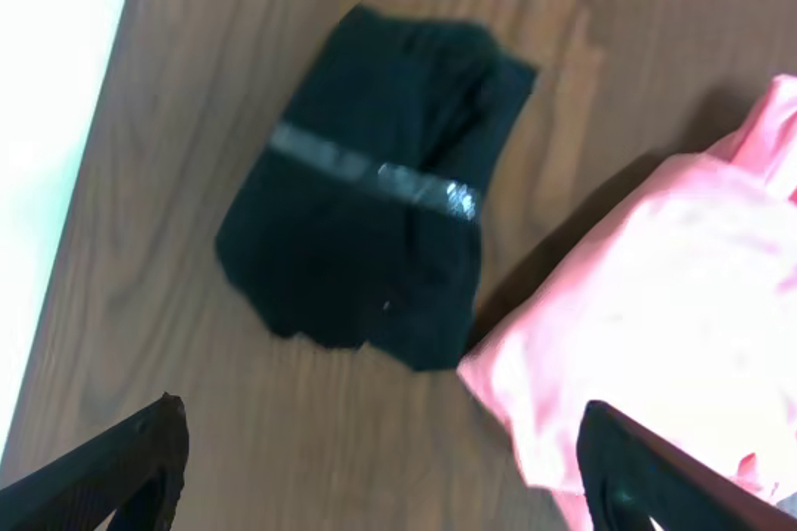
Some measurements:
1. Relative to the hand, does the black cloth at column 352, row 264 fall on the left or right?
left
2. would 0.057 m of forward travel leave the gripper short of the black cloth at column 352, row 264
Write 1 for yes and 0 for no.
1
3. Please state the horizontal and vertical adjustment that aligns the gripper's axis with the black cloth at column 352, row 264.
left 0.015 m and down 0.024 m
